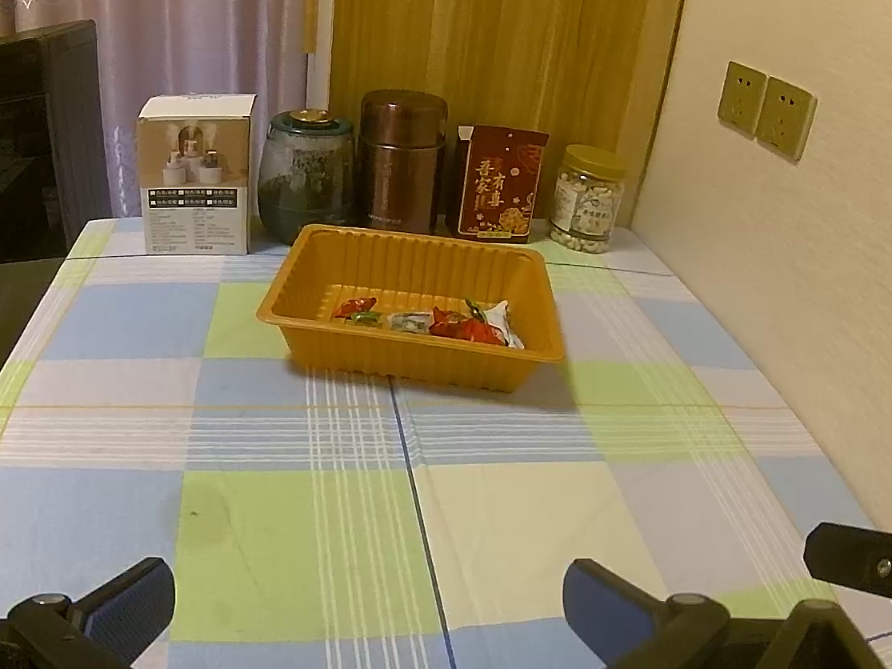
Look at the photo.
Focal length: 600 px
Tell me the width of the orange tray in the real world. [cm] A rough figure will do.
27 cm.
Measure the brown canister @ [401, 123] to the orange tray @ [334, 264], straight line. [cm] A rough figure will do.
20 cm.
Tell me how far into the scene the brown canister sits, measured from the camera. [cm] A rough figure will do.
67 cm.
